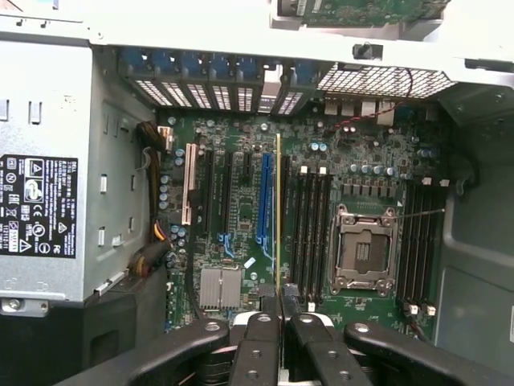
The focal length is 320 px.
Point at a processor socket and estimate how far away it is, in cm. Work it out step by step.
Position in the image: (363, 239)
Endpoints: (359, 289), (364, 215)
Apparent span = √((364 − 359)² + (289 − 215)²) = 74 px
Real span ≈ 8.4 cm
Depth = focal length × real span ÷ apparent span = 320 × 8.4 ÷ 74 = 36.3 cm
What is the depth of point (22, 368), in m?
0.204
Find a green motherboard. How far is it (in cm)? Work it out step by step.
Position in the image: (373, 169)
Endpoints: (160, 213), (441, 221)
Apparent span = √((441 − 160)² + (221 − 213)²) = 281 px
Real span ≈ 31.9 cm
Depth = focal length × real span ÷ apparent span = 320 × 31.9 ÷ 281 = 36.3 cm
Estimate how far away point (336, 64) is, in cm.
24.2
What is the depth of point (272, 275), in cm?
35.7
